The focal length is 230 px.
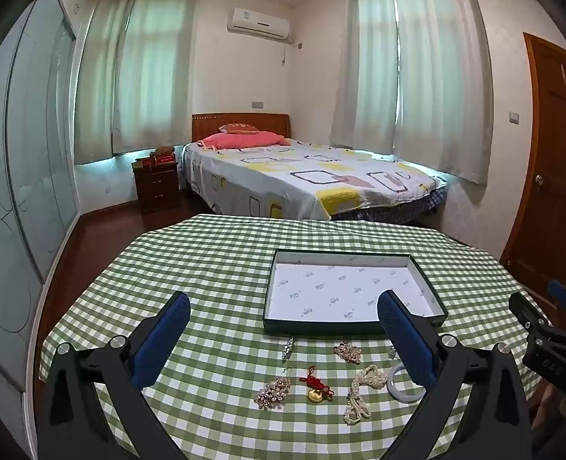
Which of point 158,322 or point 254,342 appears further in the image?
point 254,342

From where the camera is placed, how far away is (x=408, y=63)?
1.323 meters

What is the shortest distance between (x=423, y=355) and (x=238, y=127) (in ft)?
8.073

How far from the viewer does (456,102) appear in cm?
113.2

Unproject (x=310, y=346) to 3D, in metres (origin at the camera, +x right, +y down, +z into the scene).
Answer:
(0.042, 0.176, 0.310)

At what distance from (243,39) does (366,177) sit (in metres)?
2.498

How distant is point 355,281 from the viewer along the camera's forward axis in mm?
450

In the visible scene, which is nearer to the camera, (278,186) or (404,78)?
(278,186)

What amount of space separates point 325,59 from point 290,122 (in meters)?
1.040

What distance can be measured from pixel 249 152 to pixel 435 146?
1.511 m

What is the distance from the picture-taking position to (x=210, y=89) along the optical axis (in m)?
2.179

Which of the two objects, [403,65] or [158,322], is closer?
[158,322]

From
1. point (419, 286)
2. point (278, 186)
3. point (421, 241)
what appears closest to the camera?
point (419, 286)

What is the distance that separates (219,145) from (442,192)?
2.006 m

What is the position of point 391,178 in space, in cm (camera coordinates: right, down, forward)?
(65.2, -31.1, 123.7)

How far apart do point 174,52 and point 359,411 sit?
2.849 m

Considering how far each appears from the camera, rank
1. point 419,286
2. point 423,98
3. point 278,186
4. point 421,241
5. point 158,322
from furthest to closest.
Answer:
point 423,98, point 278,186, point 421,241, point 419,286, point 158,322

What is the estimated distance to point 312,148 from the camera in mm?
2175

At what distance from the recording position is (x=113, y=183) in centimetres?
190.1

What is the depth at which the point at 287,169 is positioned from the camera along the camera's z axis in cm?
111.7

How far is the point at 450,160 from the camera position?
1355 millimetres

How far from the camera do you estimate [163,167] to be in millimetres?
1887

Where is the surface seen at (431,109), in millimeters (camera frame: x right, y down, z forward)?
(1179, -959, 1339)
